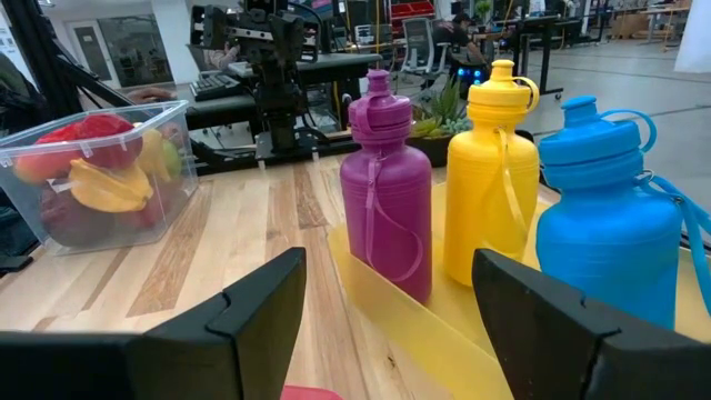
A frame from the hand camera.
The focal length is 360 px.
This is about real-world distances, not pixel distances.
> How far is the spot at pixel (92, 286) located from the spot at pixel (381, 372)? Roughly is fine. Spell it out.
Thirty-five centimetres
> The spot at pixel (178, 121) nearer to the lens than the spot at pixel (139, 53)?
Yes
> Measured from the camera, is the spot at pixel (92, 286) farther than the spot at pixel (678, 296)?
Yes
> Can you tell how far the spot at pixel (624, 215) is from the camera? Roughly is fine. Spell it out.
Eighteen centimetres
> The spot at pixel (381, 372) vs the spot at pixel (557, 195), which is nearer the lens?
The spot at pixel (381, 372)
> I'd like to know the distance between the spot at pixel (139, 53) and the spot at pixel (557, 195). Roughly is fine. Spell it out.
Five hundred thirty-three centimetres
